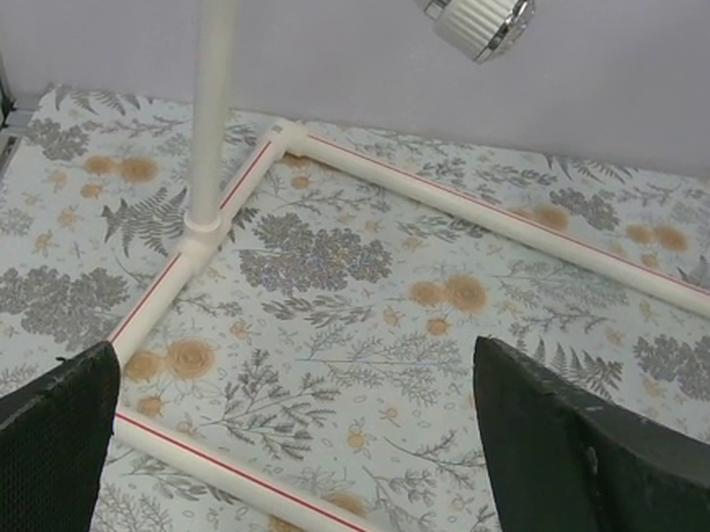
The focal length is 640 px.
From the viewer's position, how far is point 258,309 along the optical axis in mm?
584

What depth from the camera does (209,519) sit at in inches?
18.02

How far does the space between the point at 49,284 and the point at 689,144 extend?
2.501 ft

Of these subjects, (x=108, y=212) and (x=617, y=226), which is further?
(x=617, y=226)

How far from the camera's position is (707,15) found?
69.9cm

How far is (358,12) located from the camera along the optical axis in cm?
67.6

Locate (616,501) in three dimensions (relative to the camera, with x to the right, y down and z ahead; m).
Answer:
(0.034, 0.031, 0.085)

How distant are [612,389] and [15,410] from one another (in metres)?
0.599

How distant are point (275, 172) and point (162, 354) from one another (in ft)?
0.846

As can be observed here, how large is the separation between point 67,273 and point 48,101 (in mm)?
253

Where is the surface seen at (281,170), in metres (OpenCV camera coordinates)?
(-0.082, -0.105, 0.707)

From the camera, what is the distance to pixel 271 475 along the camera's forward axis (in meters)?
0.488

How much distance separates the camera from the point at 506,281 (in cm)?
67.2

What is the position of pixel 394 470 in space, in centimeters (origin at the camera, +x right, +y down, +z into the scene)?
(3.1, 16.5, 51.4)

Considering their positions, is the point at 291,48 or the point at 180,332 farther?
the point at 291,48

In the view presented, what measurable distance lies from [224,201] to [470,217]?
0.888 ft

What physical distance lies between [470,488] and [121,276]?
356mm

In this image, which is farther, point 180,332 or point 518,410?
point 180,332

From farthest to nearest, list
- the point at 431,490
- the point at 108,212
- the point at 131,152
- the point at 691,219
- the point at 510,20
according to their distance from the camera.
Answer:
the point at 691,219 → the point at 131,152 → the point at 108,212 → the point at 431,490 → the point at 510,20

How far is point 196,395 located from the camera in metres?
0.517

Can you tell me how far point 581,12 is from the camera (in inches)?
27.15

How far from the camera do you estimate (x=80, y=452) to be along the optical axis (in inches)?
4.63

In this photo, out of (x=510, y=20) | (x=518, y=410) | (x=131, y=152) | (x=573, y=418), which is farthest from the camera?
(x=131, y=152)
